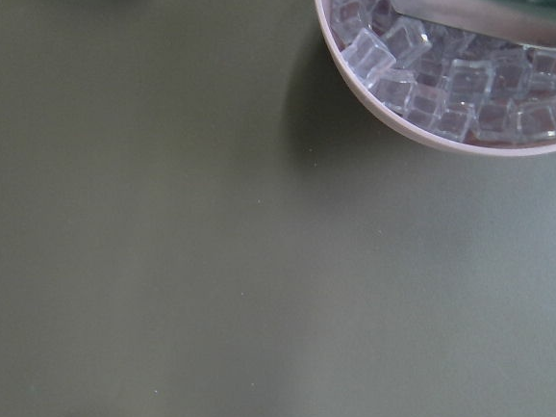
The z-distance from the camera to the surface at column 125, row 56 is 13 inches.
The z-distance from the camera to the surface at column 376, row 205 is 13 inches.
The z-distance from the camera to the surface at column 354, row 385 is 12 inches.
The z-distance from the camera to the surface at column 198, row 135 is 13 inches.
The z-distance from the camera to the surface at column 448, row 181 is 13 inches.
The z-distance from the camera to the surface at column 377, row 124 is 13 inches.
